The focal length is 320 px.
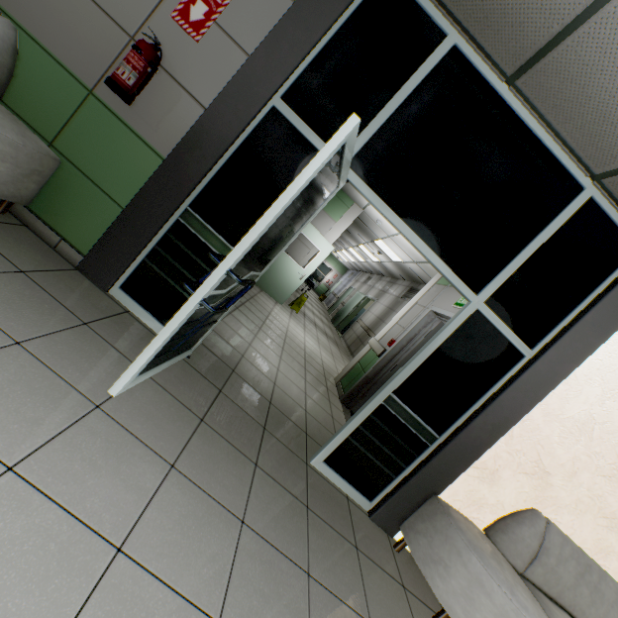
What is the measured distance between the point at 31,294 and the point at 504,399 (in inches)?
140

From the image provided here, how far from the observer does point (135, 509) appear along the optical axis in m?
1.37

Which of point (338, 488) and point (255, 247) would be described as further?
point (338, 488)

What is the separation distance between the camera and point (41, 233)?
250 centimetres

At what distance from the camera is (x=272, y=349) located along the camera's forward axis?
4.78 metres

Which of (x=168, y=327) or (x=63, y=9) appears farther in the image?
(x=63, y=9)

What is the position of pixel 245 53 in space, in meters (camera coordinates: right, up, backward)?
(-0.47, 1.90, -2.35)

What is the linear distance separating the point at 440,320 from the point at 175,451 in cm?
439

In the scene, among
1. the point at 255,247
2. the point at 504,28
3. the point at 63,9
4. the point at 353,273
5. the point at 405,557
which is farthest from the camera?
the point at 353,273

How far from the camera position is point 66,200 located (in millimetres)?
2483

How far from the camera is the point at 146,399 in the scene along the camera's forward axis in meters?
1.95

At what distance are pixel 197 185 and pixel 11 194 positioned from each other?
1.28m

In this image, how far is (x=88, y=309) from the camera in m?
2.23

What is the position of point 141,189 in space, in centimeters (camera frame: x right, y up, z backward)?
(-130, 93, -245)

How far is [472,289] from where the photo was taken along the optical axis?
2.68 metres

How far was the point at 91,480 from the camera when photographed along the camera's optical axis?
4.37 ft

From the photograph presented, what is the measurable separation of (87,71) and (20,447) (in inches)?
103

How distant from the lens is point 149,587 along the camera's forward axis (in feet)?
3.89

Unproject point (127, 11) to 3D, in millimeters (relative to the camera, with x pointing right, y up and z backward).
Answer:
(-1321, 2166, -2292)

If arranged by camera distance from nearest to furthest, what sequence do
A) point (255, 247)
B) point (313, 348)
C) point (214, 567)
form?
point (214, 567)
point (255, 247)
point (313, 348)

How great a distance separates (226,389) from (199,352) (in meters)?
0.46

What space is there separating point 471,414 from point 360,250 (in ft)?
36.6

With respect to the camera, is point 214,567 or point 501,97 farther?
point 501,97
